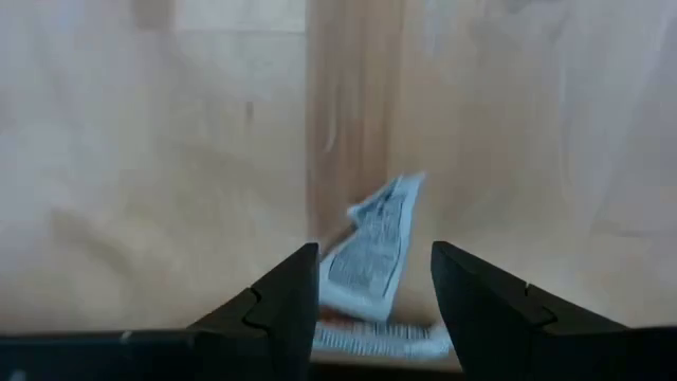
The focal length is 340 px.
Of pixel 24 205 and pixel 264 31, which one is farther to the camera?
pixel 24 205

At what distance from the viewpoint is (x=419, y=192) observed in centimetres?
10.6

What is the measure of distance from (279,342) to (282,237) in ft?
0.18

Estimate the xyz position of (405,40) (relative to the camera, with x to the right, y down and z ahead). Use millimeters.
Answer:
(17, -40, 88)

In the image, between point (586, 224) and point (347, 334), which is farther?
point (347, 334)

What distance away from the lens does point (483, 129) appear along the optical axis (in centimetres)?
9.7

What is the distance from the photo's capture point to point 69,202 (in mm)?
117

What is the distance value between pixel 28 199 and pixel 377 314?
129mm

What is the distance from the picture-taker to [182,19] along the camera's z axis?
0.09 metres

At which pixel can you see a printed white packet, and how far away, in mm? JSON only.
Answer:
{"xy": [372, 254], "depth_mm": 113}

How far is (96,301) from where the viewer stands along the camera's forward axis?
137mm

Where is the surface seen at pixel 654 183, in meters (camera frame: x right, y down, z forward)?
(0.093, -0.003, 0.101)

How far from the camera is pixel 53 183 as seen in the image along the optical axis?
0.375 ft

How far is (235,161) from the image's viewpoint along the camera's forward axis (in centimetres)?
10.7

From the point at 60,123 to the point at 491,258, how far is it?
5.69 inches

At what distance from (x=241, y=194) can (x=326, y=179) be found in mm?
28

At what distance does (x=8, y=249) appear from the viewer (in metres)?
0.13

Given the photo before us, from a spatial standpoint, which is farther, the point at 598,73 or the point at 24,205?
the point at 24,205
